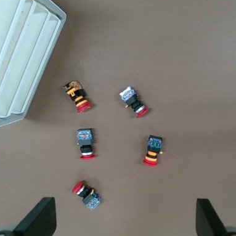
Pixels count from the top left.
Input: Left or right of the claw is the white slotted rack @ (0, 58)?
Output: left
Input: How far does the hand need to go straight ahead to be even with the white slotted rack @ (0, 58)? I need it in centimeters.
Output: 25.7
